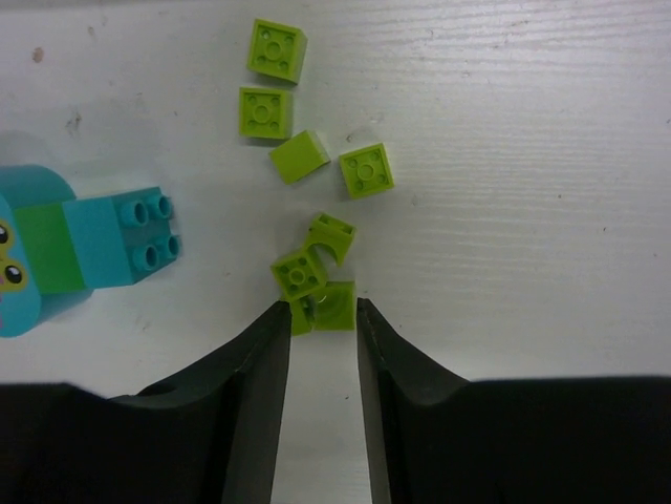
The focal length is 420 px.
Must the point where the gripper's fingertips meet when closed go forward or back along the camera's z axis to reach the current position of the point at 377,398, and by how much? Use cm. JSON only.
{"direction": "back", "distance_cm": 7.5}

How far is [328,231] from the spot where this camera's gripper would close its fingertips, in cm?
2.8

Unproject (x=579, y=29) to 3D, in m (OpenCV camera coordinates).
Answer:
(0.080, -0.074, 0.135)

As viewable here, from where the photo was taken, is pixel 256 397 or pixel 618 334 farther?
pixel 618 334

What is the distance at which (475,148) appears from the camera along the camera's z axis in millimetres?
148

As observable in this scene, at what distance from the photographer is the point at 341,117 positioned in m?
0.15

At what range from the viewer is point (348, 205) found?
0.522ft

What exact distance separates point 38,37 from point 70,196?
60 millimetres

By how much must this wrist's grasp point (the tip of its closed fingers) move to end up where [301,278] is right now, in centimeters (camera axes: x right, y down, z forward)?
(-0.9, -1.0, 1.0)

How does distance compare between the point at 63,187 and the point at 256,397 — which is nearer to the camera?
the point at 256,397

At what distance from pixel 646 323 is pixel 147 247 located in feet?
0.62

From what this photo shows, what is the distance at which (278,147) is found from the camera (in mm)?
142

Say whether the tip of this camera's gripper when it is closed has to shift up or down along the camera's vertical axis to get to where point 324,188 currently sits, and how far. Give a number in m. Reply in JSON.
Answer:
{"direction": "up", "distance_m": 0.045}

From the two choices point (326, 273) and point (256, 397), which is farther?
point (326, 273)

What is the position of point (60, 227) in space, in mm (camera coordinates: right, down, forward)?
(-95, -10, 141)

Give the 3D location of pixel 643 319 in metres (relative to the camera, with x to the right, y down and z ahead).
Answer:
(0.118, 0.025, 0.158)

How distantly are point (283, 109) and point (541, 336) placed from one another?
0.13 m

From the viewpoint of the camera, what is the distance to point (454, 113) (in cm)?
14.6

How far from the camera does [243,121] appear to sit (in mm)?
142

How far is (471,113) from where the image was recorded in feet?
0.48

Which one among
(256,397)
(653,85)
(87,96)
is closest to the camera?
(256,397)

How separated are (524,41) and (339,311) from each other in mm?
115

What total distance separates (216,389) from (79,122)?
143mm

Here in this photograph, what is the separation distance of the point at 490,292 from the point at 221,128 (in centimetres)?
12.1

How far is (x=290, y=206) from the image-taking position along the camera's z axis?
0.16m

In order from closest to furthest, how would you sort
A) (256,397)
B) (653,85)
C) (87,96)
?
(256,397)
(653,85)
(87,96)

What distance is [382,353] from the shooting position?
0.09 m
